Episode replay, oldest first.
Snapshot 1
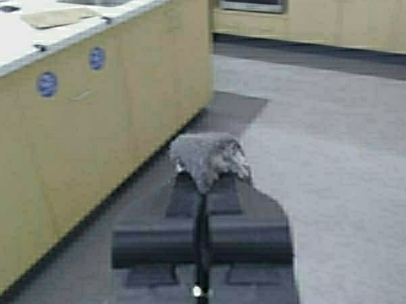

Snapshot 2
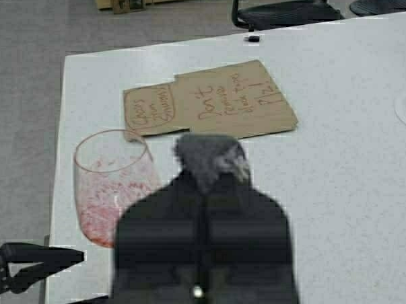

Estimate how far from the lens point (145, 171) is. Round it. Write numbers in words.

thirty-five centimetres

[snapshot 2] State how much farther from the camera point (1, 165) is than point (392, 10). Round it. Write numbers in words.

thirty-one centimetres

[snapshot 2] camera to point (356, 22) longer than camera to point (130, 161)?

yes

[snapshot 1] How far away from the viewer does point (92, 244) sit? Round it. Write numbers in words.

one hundred seventy-nine centimetres

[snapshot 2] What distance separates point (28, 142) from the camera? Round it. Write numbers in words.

two hundred twenty-one centimetres

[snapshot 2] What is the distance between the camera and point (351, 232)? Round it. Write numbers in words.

fifty-three centimetres

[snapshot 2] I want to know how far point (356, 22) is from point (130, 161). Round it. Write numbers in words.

eighty-eight centimetres

